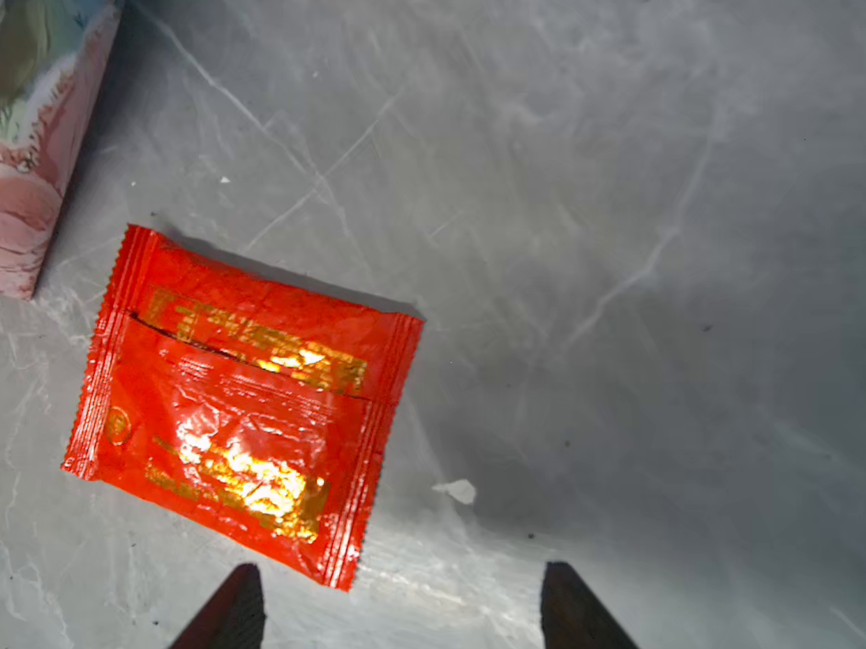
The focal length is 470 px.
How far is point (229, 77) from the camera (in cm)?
16.8
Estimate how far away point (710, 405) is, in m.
0.140
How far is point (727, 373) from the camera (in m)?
0.139
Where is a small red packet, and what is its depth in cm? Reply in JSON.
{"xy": [242, 389], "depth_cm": 14.8}
